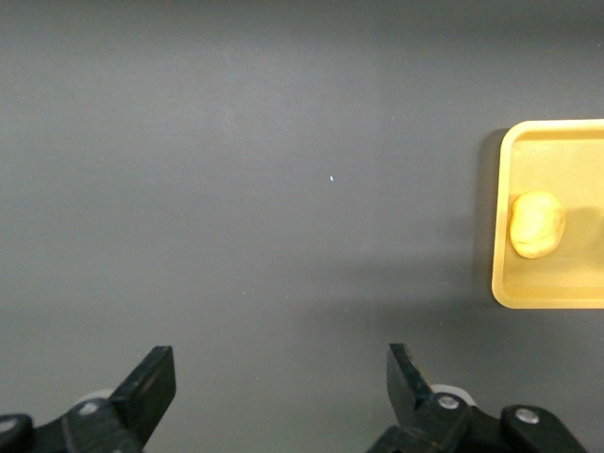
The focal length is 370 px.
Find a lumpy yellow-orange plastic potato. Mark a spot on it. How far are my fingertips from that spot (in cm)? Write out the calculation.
Where the fingertips would meet: pixel (282, 368), depth ≈ 16.4 cm
Lumpy yellow-orange plastic potato: pixel (538, 224), depth ≈ 48.1 cm
Ahead = object depth − fingertip depth = 48.1 − 16.4 = 31.7 cm
Right of the fingertips ≈ 32.0 cm
Down from the fingertips ≈ -7.1 cm
Distance = √(ahead² + right² + down²) = √(31.7² + 32.0² + (-7.1)²) = 45.6 cm
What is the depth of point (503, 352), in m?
0.567
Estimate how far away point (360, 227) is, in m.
0.546
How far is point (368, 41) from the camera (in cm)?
50.5
